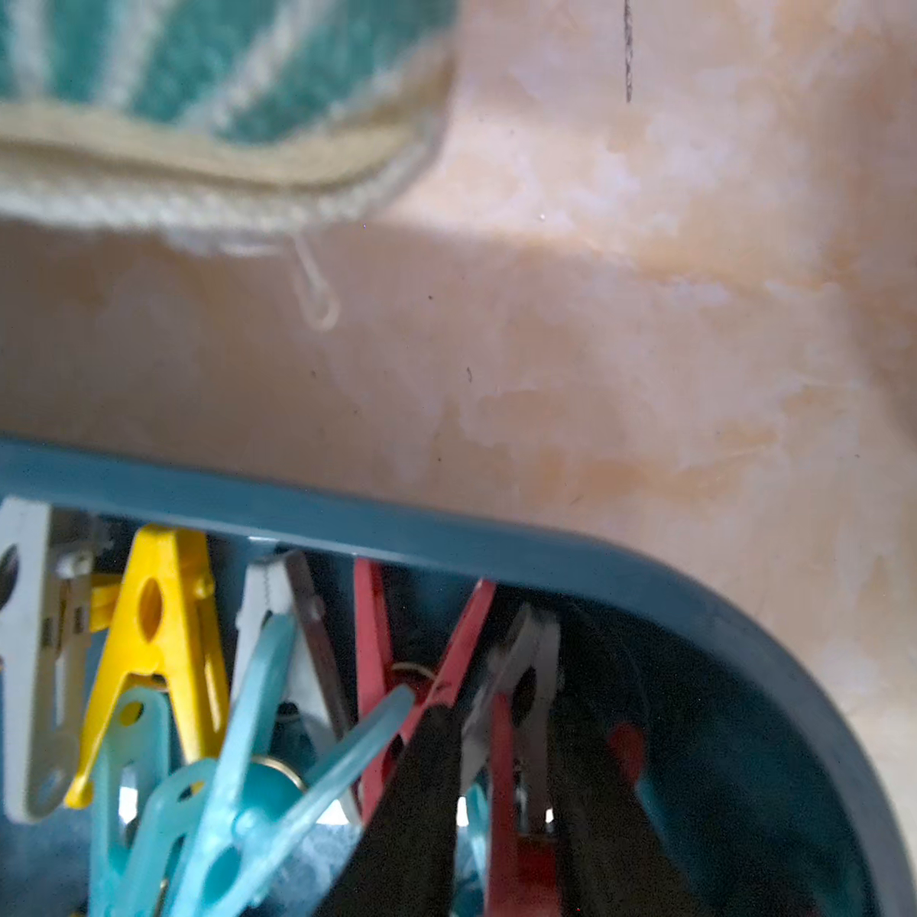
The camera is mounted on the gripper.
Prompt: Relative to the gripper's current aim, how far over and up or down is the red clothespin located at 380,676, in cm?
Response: 2.5 to the left and 0.2 up

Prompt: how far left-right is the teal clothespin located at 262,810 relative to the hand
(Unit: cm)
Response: 4.4 to the left

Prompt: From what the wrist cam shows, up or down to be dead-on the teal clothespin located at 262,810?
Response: down

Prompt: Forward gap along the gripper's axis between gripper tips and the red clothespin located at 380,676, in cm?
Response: 1.2

